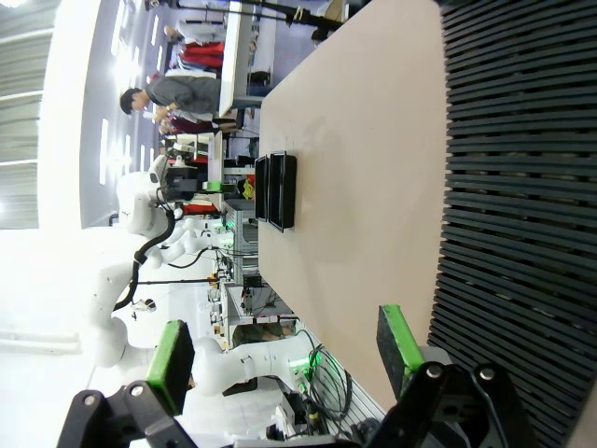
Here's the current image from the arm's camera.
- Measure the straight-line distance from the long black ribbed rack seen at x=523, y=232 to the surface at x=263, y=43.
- 5.25 metres
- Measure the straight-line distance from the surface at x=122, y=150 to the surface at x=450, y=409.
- 6.94 metres
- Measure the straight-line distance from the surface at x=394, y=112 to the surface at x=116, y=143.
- 6.17 metres
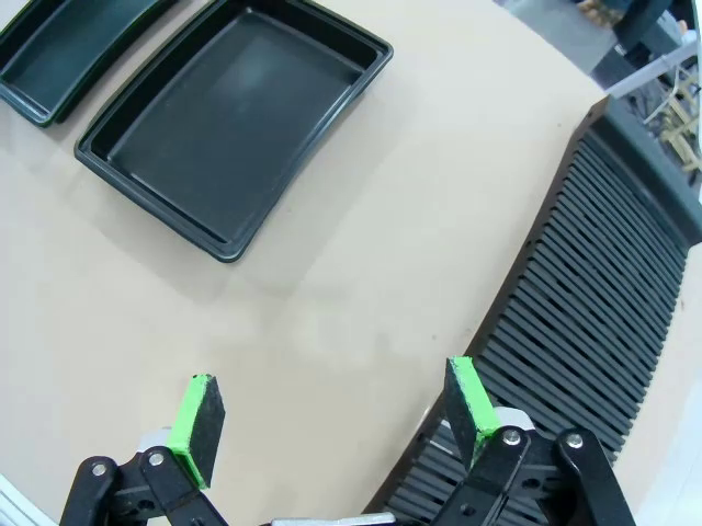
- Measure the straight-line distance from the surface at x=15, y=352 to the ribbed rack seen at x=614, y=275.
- 0.46 metres
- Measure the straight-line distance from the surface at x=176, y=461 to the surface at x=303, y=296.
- 0.17 metres
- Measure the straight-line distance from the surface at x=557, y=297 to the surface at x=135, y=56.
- 0.37 metres
